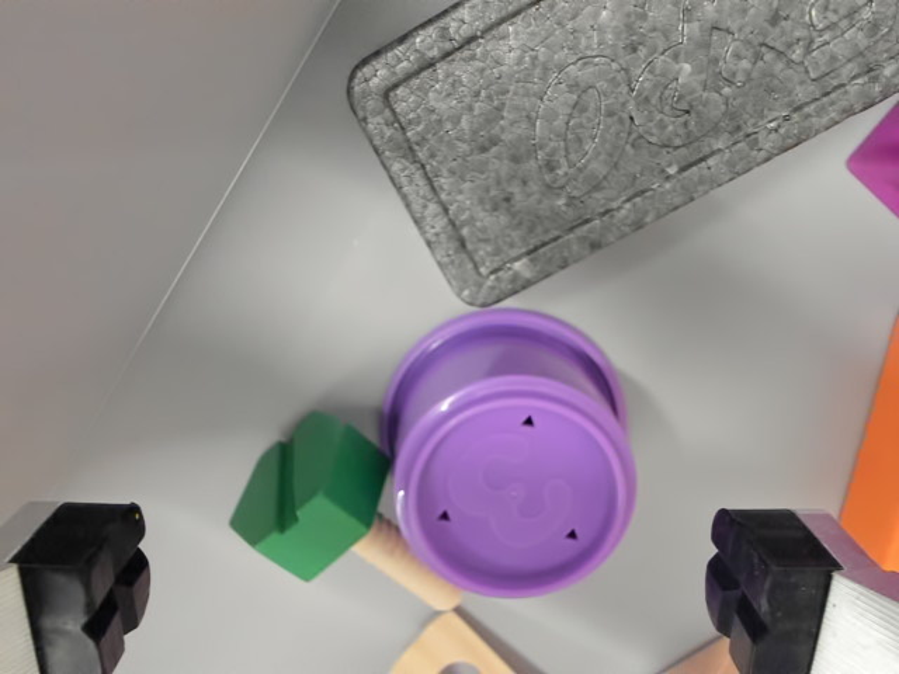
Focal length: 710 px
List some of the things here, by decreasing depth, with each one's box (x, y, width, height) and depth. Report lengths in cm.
light wooden block: [391, 612, 123, 62], 18.3 cm
green wooden block: [232, 413, 157, 167], 14.4 cm
purple plastic cup: [382, 310, 254, 287], 13.8 cm
galvanized metal plate: [350, 0, 549, 306], 13.2 cm

